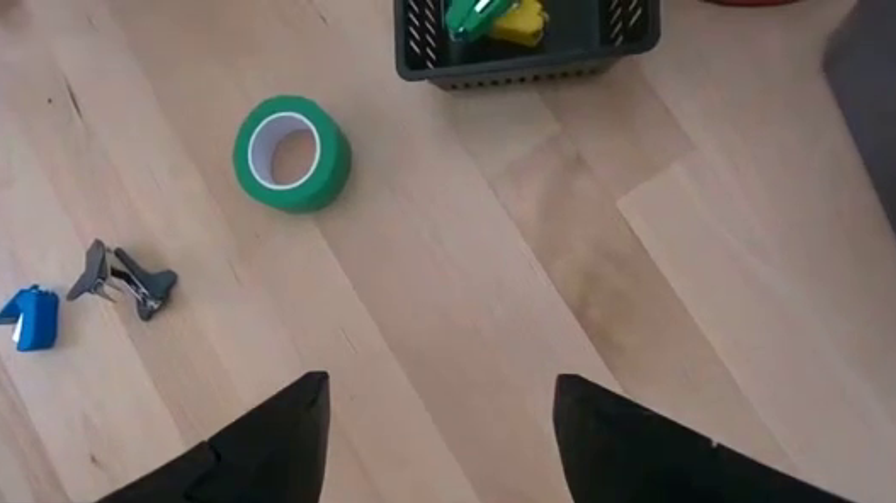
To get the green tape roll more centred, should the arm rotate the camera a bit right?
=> no
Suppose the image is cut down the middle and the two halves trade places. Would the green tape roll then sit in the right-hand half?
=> yes
